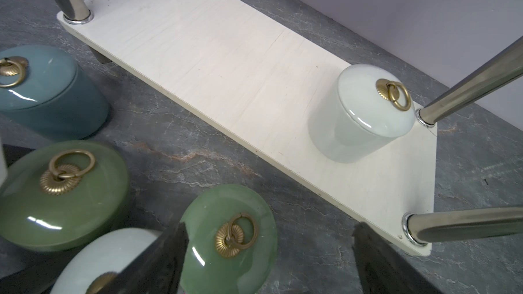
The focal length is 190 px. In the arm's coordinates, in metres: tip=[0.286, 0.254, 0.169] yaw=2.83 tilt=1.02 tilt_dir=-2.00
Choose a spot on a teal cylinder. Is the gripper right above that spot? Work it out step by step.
Teal cylinder: at (57, 103)
Spot straight below the gripper: (253, 241)
Gap right in the image ≈ -0.191 m
Gap up in the image ≈ 0.103 m
Image right, in the arm's axes = (cos(yaw), sin(yaw)) = (cos(2.83), sin(2.83)) = (-0.952, 0.307)
Image up, in the arm's axes = (-sin(yaw), cos(yaw)) = (-0.307, -0.952)
Move = gap right · image right + gap up · image up = -0.191 · (-0.952, 0.307) + 0.103 · (-0.307, -0.952) = (0.150, -0.157) m
Target = tip + move = (0.286, 0.254) + (0.150, -0.157) = (0.436, 0.097) m
Distance to move = √(0.150² + (-0.157)²) = 0.217 m
Lined up (within 0.02 m)? 0.217 ≥ 0.02, so no
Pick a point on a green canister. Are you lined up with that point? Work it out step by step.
Green canister: at (59, 203)
Spot straight below the gripper: (253, 241)
Gap right in the image ≈ -0.142 m
Gap up in the image ≈ 0.019 m
Image right, in the arm's axes = (cos(yaw), sin(yaw)) = (cos(2.83), sin(2.83)) = (-0.952, 0.307)
Image up, in the arm's axes = (-sin(yaw), cos(yaw)) = (-0.307, -0.952)
Move = gap right · image right + gap up · image up = -0.142 · (-0.952, 0.307) + 0.019 · (-0.307, -0.952) = (0.129, -0.062) m
Target = tip + move = (0.286, 0.254) + (0.129, -0.062) = (0.415, 0.192) m
Distance to move = √(0.129² + (-0.062)²) = 0.143 m
Lined up (within 0.02 m)? 0.143 ≥ 0.02, so no
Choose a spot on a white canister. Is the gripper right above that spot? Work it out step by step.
White canister: at (363, 114)
Spot straight below the gripper: (253, 241)
Gap right in the image ≈ 0.080 m
Gap up in the image ≈ 0.084 m
Image right, in the arm's axes = (cos(yaw), sin(yaw)) = (cos(2.83), sin(2.83)) = (-0.952, 0.307)
Image up, in the arm's axes = (-sin(yaw), cos(yaw)) = (-0.307, -0.952)
Move = gap right · image right + gap up · image up = 0.080 · (-0.952, 0.307) + 0.084 · (-0.307, -0.952) = (-0.102, -0.055) m
Target = tip + move = (0.286, 0.254) + (-0.102, -0.055) = (0.184, 0.199) m
Distance to move = √((-0.102)² + (-0.055)²) = 0.116 m
Lined up (within 0.02 m)? 0.116 ≥ 0.02, so no
